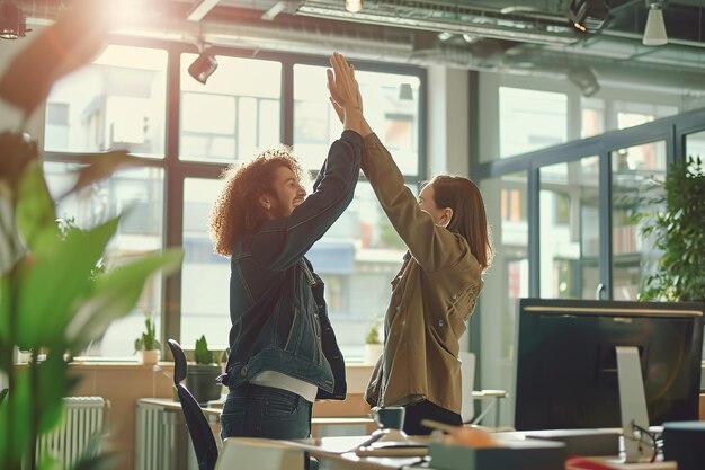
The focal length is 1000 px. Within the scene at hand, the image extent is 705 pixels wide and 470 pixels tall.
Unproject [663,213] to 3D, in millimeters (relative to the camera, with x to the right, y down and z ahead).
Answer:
(1817, -125, 5820)

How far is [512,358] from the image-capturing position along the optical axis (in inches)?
81.4

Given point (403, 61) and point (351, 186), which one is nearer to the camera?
point (351, 186)

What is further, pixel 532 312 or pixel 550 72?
pixel 550 72

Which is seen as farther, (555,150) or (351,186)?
(555,150)

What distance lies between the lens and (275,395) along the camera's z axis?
7.88 feet

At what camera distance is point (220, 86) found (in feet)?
25.3

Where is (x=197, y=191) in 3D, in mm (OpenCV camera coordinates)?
(-1174, -333, 7559)

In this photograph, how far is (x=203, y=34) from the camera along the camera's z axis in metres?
6.57

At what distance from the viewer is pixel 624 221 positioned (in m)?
6.39

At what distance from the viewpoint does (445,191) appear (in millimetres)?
2744

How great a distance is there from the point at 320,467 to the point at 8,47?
5.30m

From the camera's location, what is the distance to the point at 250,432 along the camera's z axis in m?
2.38

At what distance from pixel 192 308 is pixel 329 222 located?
518 cm

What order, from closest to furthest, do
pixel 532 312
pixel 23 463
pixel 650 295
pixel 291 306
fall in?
pixel 23 463, pixel 532 312, pixel 291 306, pixel 650 295

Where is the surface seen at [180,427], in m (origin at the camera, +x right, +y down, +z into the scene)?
(-1.02, 1.14, 5.93)

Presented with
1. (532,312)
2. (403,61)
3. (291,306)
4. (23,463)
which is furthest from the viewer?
(403,61)

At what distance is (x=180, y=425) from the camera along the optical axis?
5832mm

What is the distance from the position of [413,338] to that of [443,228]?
0.97 feet

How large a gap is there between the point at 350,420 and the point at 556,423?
8.56 feet

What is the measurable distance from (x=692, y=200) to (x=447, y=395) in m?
3.37

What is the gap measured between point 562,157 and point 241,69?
257 cm

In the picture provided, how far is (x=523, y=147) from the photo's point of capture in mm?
7566
